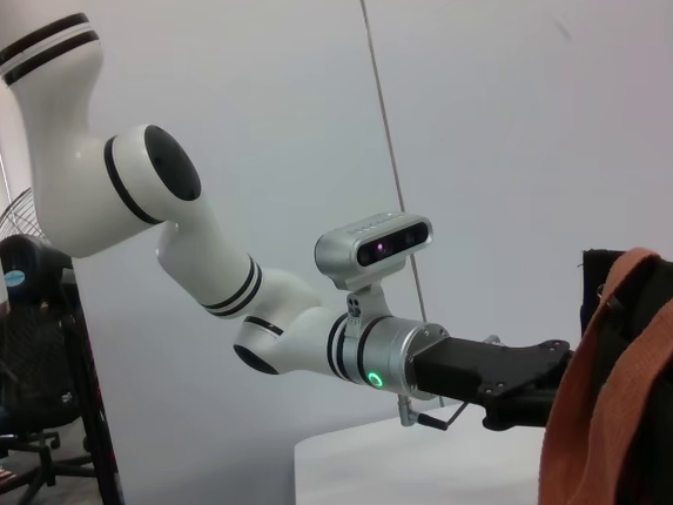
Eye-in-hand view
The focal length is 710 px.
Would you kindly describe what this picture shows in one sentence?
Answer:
A white robot arm with black bands and a silver camera mounted near its end reaches towards dark and rust-coloured fabric on the right, with a pale wall behind it and a black office chair on the left.
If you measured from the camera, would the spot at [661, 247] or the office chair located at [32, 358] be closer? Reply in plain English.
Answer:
The spot at [661, 247], it seems.
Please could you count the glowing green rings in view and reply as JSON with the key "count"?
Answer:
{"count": 1}
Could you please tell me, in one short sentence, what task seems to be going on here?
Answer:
The robot seems to be handling some dark and rust-coloured fabric.
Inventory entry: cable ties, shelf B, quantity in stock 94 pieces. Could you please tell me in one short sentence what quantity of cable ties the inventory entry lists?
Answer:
The entry lists 94 pieces in stock.
